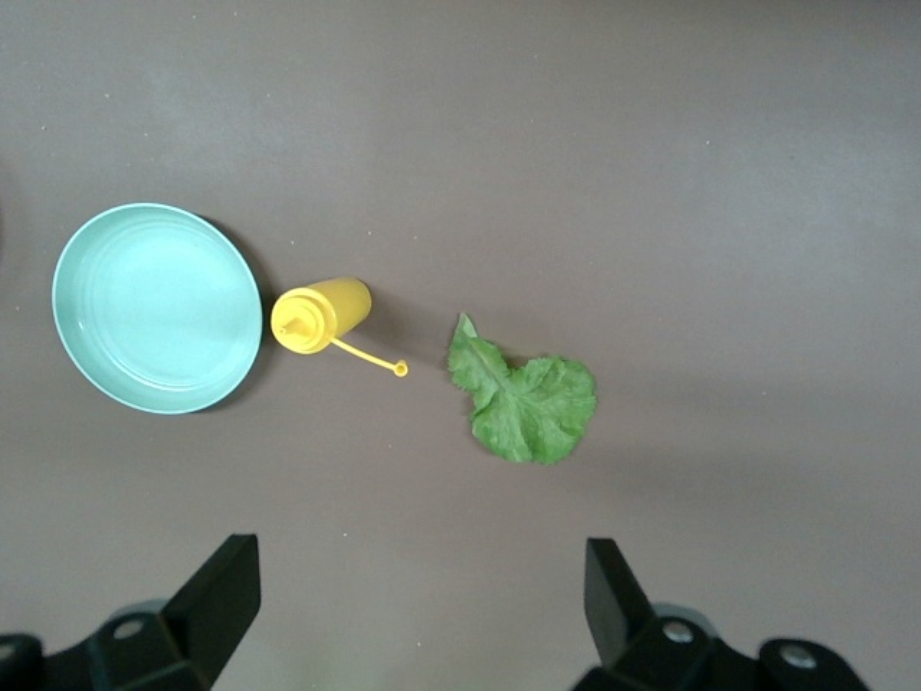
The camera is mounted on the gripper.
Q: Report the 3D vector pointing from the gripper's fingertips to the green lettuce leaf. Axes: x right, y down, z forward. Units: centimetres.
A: (7.0, -0.5, 37.5)
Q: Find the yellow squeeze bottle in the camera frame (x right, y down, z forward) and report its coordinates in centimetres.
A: (-10.0, -2.1, 38.8)
